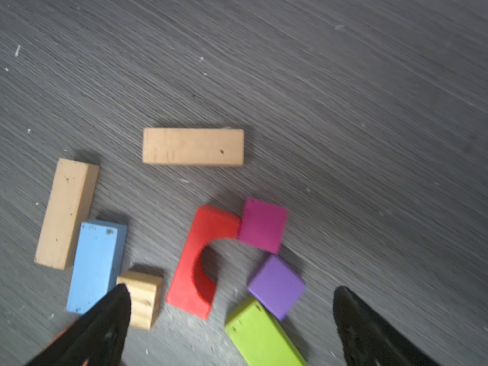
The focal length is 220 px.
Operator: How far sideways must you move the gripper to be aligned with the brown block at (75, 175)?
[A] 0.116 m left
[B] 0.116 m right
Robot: A
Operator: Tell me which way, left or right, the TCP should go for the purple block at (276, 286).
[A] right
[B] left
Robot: A
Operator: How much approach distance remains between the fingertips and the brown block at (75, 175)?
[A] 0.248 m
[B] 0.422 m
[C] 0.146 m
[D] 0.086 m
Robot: D
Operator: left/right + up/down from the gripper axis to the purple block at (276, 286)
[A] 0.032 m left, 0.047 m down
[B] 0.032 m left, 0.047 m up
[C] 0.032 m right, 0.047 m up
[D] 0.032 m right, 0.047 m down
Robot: D
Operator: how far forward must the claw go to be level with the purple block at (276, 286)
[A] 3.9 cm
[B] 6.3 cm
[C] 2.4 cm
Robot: A
